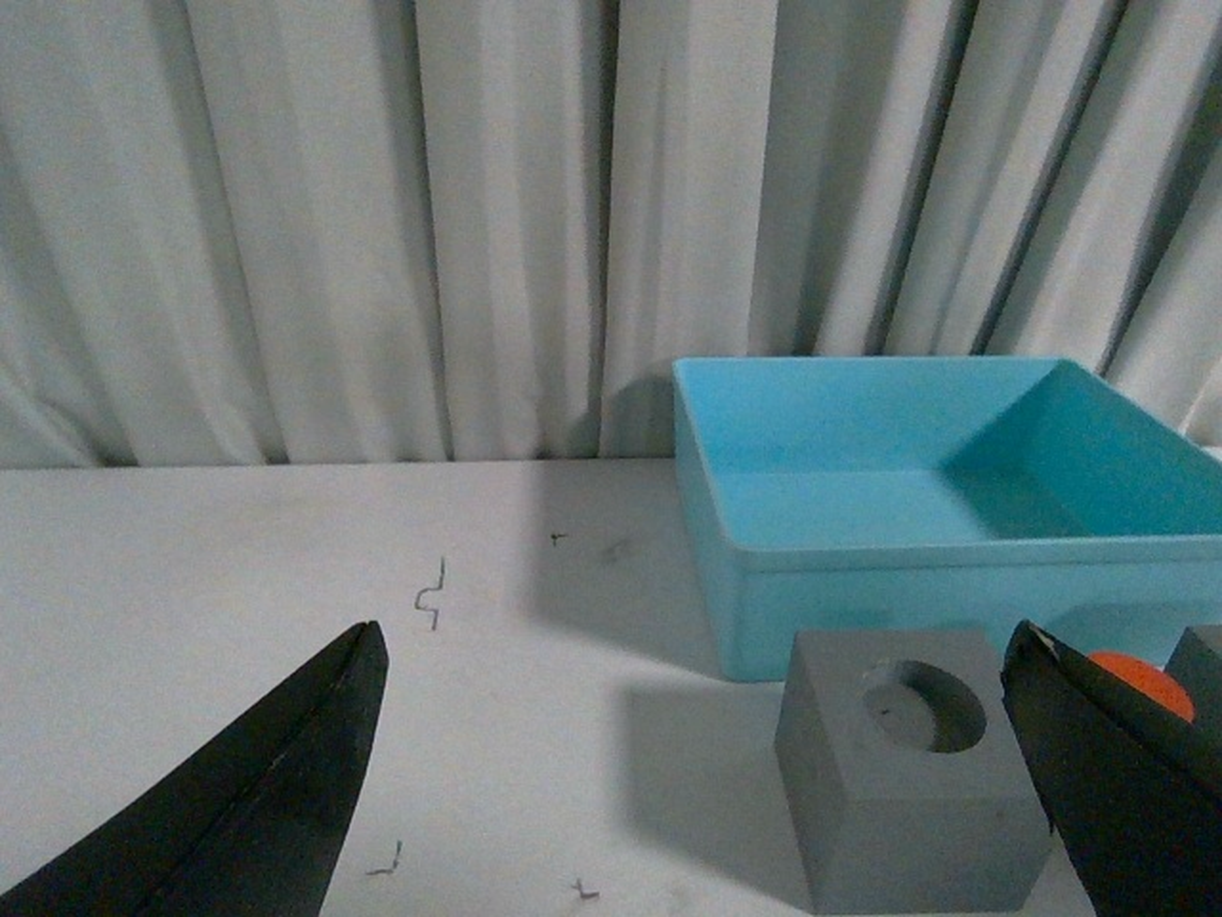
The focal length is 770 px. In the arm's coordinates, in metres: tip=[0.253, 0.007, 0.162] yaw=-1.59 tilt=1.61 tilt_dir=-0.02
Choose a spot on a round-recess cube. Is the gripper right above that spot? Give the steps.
Round-recess cube: at (913, 768)
Going straight down, the gripper lands: below the image
Error right in the image: about 0.112 m
Error up in the image: about 0.121 m
Image right, in the arm's axes = (cos(yaw), sin(yaw)) = (cos(-1.59), sin(-1.59)) = (-0.019, -1.000)
Image up, in the arm's axes = (-sin(yaw), cos(yaw)) = (1.000, -0.019)
Move = error right * image right + error up * image up = 0.112 * (-0.019, -1.000) + 0.121 * (1.000, -0.019) = (0.119, -0.114) m
Goal = tip + move = (0.253, 0.007) + (0.119, -0.114) = (0.372, -0.107) m
Distance to move = sqrt(0.119^2 + (-0.114)^2) = 0.165 m
Lined up (within 0.02 m)? 0.165 >= 0.02, so no
